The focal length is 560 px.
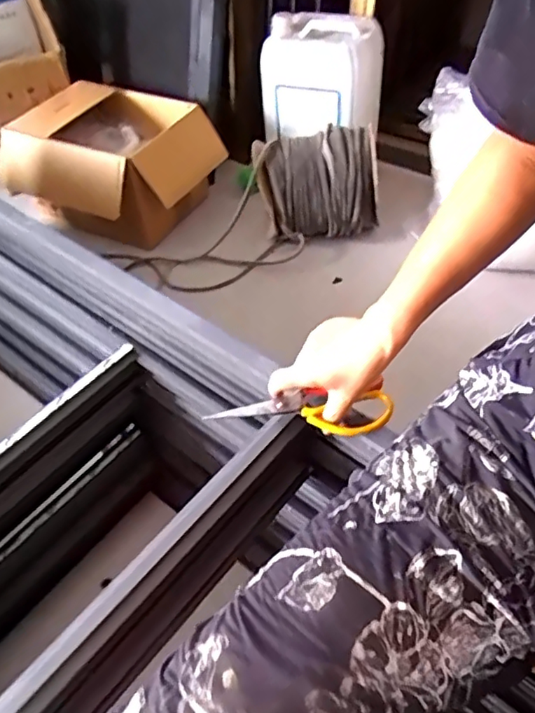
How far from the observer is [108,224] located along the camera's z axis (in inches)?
54.15

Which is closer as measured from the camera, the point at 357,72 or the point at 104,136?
the point at 357,72

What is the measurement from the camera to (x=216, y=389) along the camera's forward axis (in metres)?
0.77

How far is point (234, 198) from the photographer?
5.632 feet

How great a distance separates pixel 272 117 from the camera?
150.6 centimetres

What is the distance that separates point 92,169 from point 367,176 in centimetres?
64.5

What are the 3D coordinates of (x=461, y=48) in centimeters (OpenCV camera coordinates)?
(66.3, -105.0, 191.6)

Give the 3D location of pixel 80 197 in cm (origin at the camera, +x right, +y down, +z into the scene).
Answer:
(-44.5, -37.8, 133.2)

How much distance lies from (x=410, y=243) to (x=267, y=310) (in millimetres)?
419

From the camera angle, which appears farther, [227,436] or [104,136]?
[104,136]

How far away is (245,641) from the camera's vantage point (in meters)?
0.36

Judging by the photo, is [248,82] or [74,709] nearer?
[74,709]

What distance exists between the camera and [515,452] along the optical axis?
41.3 centimetres

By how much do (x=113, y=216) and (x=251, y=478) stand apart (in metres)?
0.96

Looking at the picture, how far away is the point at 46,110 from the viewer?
147.5 centimetres

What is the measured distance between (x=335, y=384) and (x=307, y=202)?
34.78 inches

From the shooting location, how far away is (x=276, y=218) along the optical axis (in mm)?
1374

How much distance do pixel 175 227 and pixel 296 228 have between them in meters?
0.38

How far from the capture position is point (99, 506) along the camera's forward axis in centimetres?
90.7

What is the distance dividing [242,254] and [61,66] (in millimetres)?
750

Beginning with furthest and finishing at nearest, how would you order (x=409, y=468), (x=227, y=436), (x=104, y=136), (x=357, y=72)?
(x=104, y=136) → (x=357, y=72) → (x=227, y=436) → (x=409, y=468)

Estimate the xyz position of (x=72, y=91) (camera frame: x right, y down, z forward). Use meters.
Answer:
(-0.519, -0.705, 1.494)

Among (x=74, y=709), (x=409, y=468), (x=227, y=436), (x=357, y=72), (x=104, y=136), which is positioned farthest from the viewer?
(x=104, y=136)
